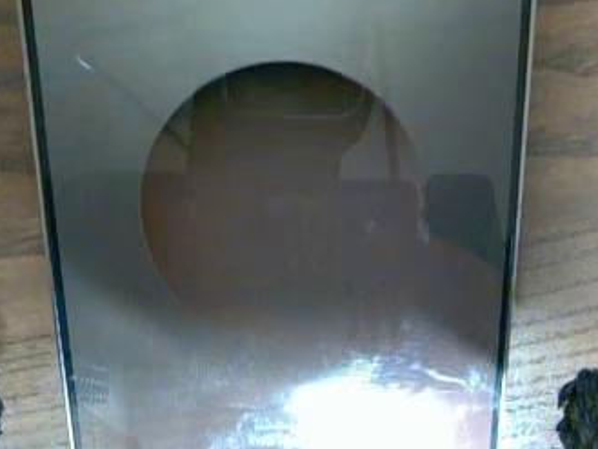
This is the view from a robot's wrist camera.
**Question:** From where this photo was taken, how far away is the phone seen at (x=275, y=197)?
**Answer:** approximately 0.100 m

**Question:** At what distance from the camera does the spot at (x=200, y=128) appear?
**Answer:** approximately 0.095 m

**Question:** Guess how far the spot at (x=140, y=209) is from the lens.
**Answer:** approximately 0.098 m

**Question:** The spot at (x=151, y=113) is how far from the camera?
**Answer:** approximately 0.094 m

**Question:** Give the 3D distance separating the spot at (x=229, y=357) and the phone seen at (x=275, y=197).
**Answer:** approximately 0.030 m

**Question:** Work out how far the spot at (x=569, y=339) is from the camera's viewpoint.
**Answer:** approximately 0.117 m

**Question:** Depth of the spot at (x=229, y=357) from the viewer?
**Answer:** approximately 0.107 m

